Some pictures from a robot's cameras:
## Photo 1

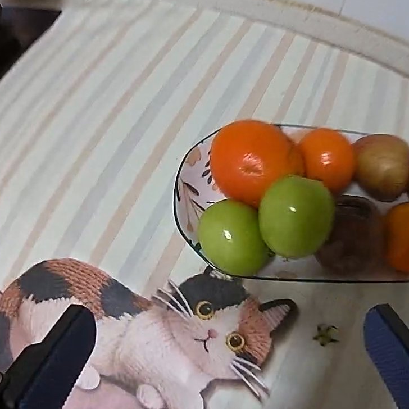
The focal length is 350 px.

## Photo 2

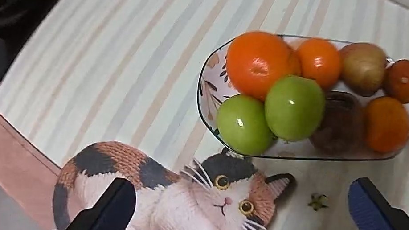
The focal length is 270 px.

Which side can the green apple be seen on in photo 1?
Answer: right
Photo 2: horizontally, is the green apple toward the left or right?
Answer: right
